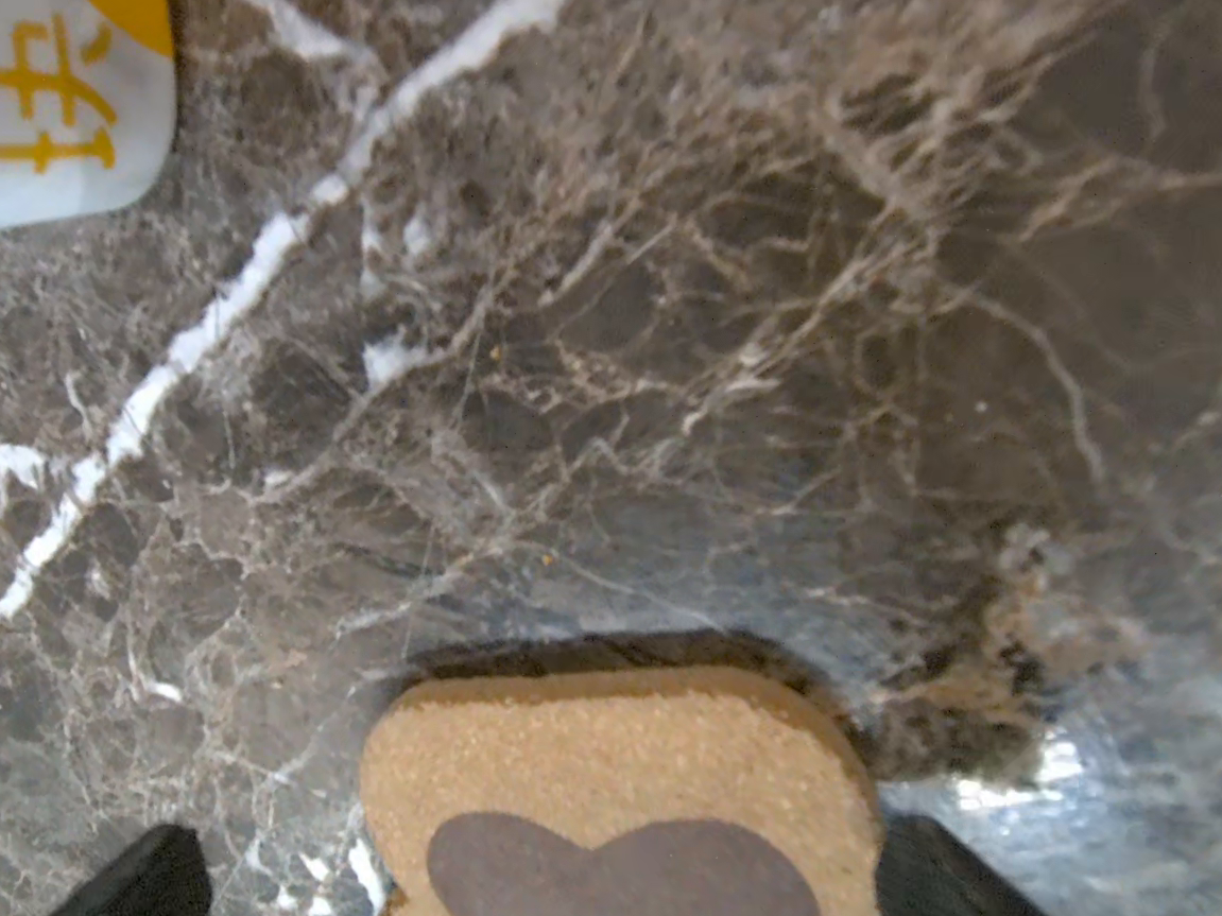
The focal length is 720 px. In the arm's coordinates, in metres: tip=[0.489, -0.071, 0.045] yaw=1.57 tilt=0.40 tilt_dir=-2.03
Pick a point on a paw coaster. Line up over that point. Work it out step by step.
Paw coaster: pixel (626, 815)
Going straight down, the gripper lands at: (585, 752)
Error right in the picture ≈ 0.006 m
Error up in the picture ≈ -0.009 m
Picture right, in the arm's axes = (cos(yaw), sin(yaw)) = (cos(1.57), sin(1.57)) = (0.001, 1.000)
Picture up, in the arm's axes = (-sin(yaw), cos(yaw)) = (-1.000, 0.001)
Move = error right * picture right + error up * picture up = 0.006 * (0.001, 1.000) + (-0.009) * (-1.000, 0.001) = (0.009, 0.006) m
Goal = tip + move = (0.489, -0.071) + (0.009, 0.006) = (0.498, -0.065) m
Length of the move = sqrt(0.009^2 + 0.006^2) = 0.011 m
Already lined up (within 0.02 m)? 0.011 < 0.02, so yes
